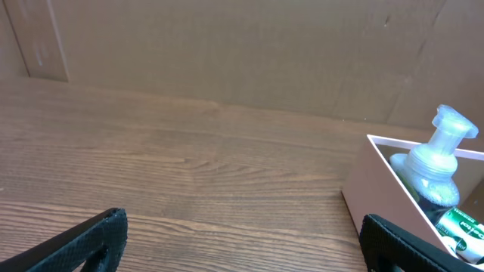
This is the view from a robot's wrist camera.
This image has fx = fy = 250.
How big is the sideways gap from the hand to the bottle seen at (424, 168), and which way? -> right 0.186 meters
remaining gripper advance to the bottle seen at (424, 168)? -> approx. 0.139 meters
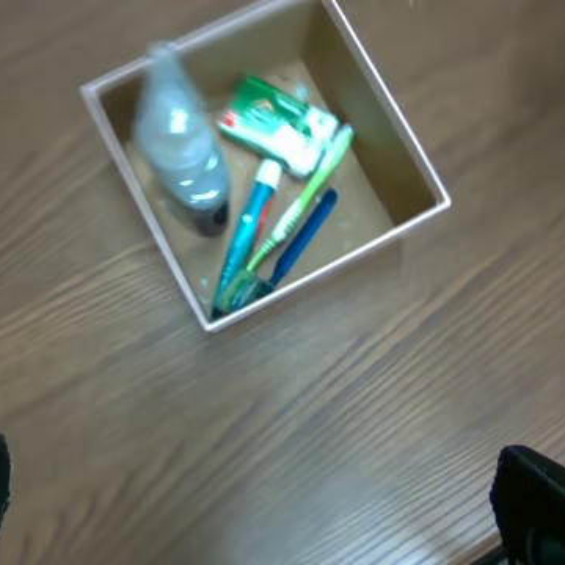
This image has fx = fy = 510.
How big is the sideways gap from the hand to the bottle seen at (178, 146), and which way? -> left 0.042 meters
remaining gripper advance to the bottle seen at (178, 146)? -> approx. 0.242 meters
